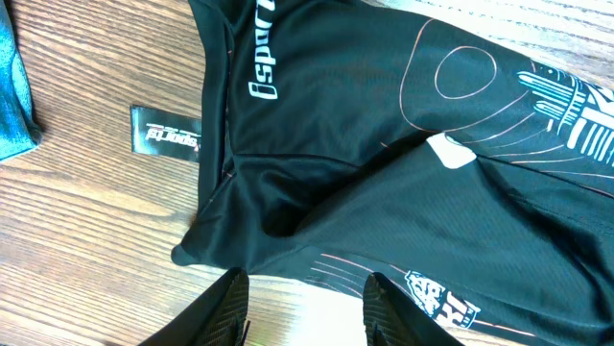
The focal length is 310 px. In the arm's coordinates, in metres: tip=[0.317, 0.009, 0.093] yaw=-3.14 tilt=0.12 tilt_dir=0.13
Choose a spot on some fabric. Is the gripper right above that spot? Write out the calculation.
Fabric: at (340, 201)
Where the gripper would land: (327, 159)
Error right in the picture: about 0.008 m
Error up in the picture: about -0.022 m
Picture right, in the arm's axes = (cos(yaw), sin(yaw)) = (cos(-3.14), sin(-3.14)) = (-1.000, -0.002)
Picture up, in the arm's axes = (-sin(yaw), cos(yaw)) = (0.002, -1.000)
Move = error right * picture right + error up * picture up = 0.008 * (-1.000, -0.002) + (-0.022) * (0.002, -1.000) = (-0.008, 0.022) m
Goal = tip + move = (0.317, 0.009) + (-0.008, 0.022) = (0.309, 0.031) m
Distance to move = sqrt((-0.008)^2 + 0.022^2) = 0.023 m
Lined up (within 0.02 m)? 0.023 >= 0.02, so no
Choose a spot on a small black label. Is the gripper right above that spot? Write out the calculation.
Small black label: at (165, 131)
Where the gripper would land: (327, 159)
Error right in the picture: about -0.101 m
Error up in the picture: about 0.008 m
Picture right, in the arm's axes = (cos(yaw), sin(yaw)) = (cos(-3.14), sin(-3.14)) = (-1.000, -0.002)
Picture up, in the arm's axes = (-sin(yaw), cos(yaw)) = (0.002, -1.000)
Move = error right * picture right + error up * picture up = -0.101 * (-1.000, -0.002) + 0.008 * (0.002, -1.000) = (0.101, -0.008) m
Goal = tip + move = (0.317, 0.009) + (0.101, -0.008) = (0.418, 0.001) m
Distance to move = sqrt(0.101^2 + (-0.008)^2) = 0.101 m
Lined up (within 0.02 m)? 0.101 >= 0.02, so no
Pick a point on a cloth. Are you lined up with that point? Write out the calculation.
Cloth: at (20, 131)
Where the gripper would land: (327, 159)
Error right in the picture: about -0.180 m
Error up in the picture: about 0.011 m
Picture right, in the arm's axes = (cos(yaw), sin(yaw)) = (cos(-3.14), sin(-3.14)) = (-1.000, -0.002)
Picture up, in the arm's axes = (-sin(yaw), cos(yaw)) = (0.002, -1.000)
Move = error right * picture right + error up * picture up = -0.180 * (-1.000, -0.002) + 0.011 * (0.002, -1.000) = (0.180, -0.011) m
Goal = tip + move = (0.317, 0.009) + (0.180, -0.011) = (0.497, -0.002) m
Distance to move = sqrt(0.180^2 + (-0.011)^2) = 0.180 m
Lined up (within 0.02 m)? 0.180 >= 0.02, so no
